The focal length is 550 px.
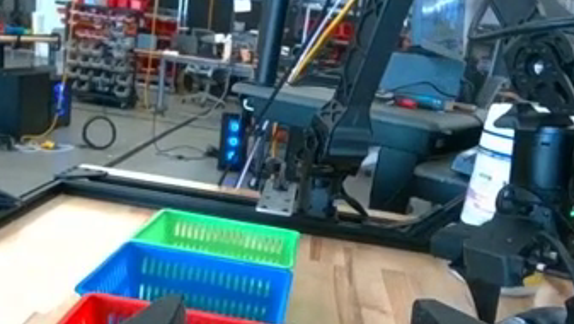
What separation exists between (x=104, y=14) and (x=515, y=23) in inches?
145.66

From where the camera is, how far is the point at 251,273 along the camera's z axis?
409mm

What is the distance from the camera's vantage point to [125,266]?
424 mm

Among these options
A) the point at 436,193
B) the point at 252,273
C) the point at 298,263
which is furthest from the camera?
the point at 436,193

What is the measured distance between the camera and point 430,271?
617mm

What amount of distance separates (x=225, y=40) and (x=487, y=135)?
3.406m

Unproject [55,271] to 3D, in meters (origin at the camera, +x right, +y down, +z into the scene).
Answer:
(-0.210, 0.099, 0.478)

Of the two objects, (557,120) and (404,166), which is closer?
(557,120)

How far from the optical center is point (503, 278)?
1.356 feet

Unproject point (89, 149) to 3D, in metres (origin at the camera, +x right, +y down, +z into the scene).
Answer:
(-1.144, -0.072, 3.140)

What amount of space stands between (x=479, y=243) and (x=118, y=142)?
10.182 ft

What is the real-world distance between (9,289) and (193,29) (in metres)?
3.598

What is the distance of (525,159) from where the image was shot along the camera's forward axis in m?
0.447

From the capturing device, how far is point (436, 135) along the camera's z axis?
883mm

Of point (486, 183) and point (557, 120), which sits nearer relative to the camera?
point (557, 120)

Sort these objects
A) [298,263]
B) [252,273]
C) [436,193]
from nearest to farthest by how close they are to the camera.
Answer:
1. [252,273]
2. [298,263]
3. [436,193]

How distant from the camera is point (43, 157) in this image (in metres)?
2.974

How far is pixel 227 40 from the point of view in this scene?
382.9 centimetres

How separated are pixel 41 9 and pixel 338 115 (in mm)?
3775

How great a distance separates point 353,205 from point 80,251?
358 mm

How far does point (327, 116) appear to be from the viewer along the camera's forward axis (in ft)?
2.255

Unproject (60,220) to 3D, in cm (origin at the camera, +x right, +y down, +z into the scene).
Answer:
(-25.4, 6.5, 59.7)
